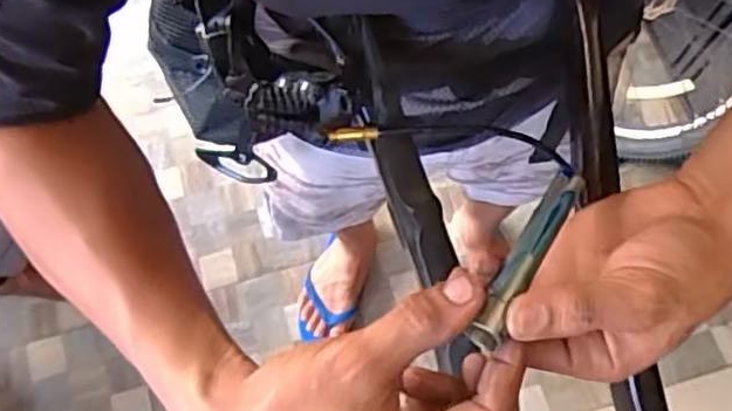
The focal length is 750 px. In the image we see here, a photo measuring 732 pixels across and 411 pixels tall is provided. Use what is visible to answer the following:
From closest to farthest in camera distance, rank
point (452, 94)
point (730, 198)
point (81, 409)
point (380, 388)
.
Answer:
1. point (380, 388)
2. point (730, 198)
3. point (452, 94)
4. point (81, 409)

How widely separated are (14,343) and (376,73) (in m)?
1.19

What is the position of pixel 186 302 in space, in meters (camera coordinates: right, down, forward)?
(-0.089, 0.048, 0.374)

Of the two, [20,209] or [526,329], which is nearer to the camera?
[526,329]

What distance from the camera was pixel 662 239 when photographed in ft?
1.12

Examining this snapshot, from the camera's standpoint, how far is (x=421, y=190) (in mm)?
464

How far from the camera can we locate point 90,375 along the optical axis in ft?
4.47

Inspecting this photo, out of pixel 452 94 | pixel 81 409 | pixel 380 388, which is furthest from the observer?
pixel 81 409

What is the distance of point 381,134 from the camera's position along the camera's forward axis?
1.491ft

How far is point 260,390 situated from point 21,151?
7.00 inches

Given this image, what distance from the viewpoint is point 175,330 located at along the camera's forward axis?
1.175ft

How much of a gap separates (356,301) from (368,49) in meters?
0.95

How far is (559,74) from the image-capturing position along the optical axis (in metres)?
0.56

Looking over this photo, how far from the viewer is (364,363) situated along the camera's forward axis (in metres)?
0.32

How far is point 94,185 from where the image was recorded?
392 millimetres

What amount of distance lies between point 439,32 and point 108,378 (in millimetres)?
1108

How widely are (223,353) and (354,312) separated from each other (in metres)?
1.01

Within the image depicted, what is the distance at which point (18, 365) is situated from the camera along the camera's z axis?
1375 millimetres

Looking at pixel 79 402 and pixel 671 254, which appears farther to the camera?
pixel 79 402

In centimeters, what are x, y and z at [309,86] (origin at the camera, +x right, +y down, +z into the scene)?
(-3.5, -7.5, 47.2)

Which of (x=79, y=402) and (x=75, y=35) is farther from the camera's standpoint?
(x=79, y=402)

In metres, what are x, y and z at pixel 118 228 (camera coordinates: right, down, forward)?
(-0.127, 0.012, 0.387)

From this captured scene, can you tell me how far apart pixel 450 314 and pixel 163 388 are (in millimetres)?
136
